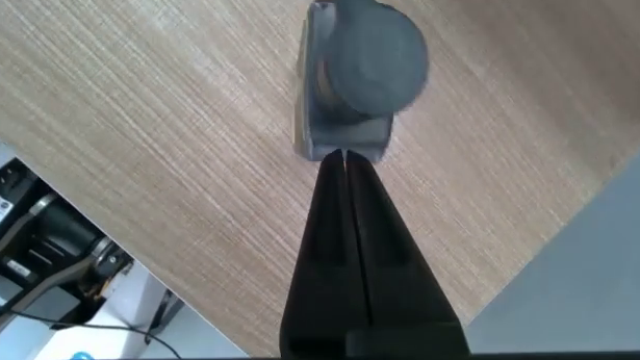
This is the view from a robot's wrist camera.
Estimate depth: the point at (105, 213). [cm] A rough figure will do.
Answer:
22 cm
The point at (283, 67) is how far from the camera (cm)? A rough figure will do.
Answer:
22 cm
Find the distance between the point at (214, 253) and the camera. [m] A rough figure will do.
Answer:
0.23 m
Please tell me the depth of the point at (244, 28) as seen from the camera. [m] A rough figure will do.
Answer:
0.22 m
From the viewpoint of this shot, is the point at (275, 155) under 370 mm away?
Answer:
yep
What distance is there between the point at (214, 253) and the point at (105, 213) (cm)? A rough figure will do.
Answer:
7 cm
